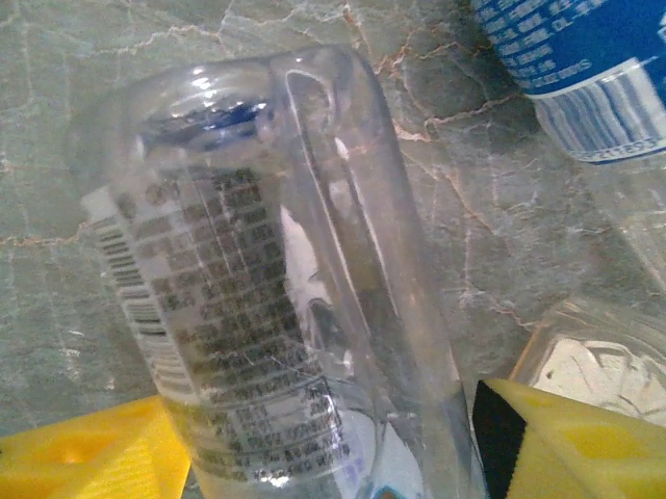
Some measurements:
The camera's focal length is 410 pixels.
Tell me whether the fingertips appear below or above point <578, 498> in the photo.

The fingertips appear above point <578, 498> in the photo.

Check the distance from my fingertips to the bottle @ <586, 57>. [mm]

The bottle @ <586, 57> is located 85 mm from the end effector's fingertips.

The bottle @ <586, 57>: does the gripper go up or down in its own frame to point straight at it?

In the end effector's frame, pointing straight at the bottle @ <586, 57> requires the gripper to move up.

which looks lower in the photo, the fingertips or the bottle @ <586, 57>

The fingertips are lower in the photo.

